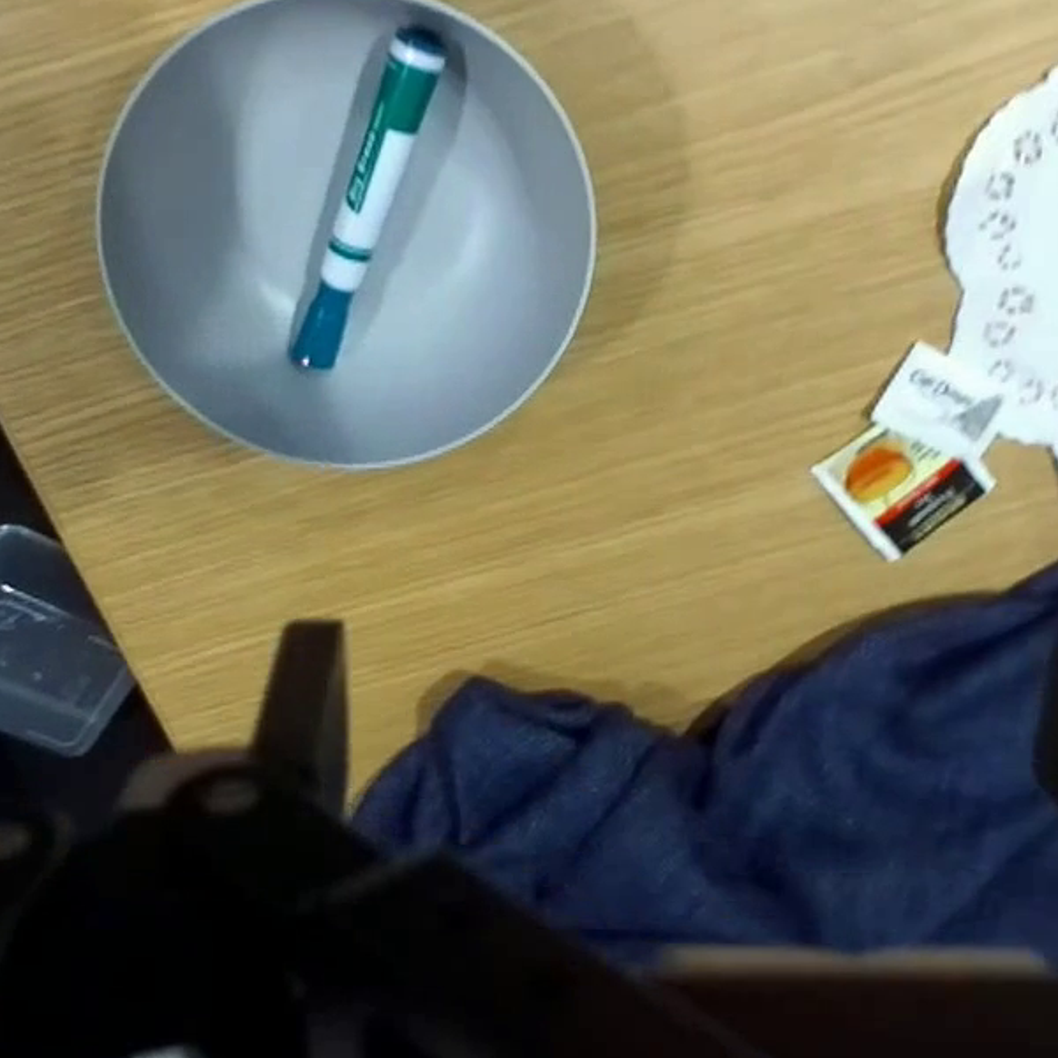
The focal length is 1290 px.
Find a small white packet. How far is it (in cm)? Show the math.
Position in the image: (942, 399)
Opposite edges: (924, 443), (963, 361)
Apparent span = √((963 - 924)² + (443 - 361)²) = 91 px
True span ≈ 3.8 cm
Distance from the camera = focal length × true span / apparent span = 1290 × 3.8 / 91 = 53.9 cm
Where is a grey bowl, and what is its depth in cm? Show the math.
Position in the image: (245, 111)
Opposite edges: (97, 225), (595, 225)
Apparent span = 595 - 97 = 498 px
True span ≈ 17.1 cm
Distance from the camera = focal length × true span / apparent span = 1290 × 17.1 / 498 = 44.3 cm
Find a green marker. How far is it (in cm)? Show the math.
Position in the image: (417, 50)
Opposite edges: (301, 365), (426, 31)
Apparent span = √((426 - 301)² + (365 - 31)²) = 357 px
True span ≈ 13.3 cm
Distance from the camera = focal length × true span / apparent span = 1290 × 13.3 / 357 = 48.1 cm
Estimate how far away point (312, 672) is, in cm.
14.0
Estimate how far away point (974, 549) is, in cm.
59.6
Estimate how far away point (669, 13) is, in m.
0.476
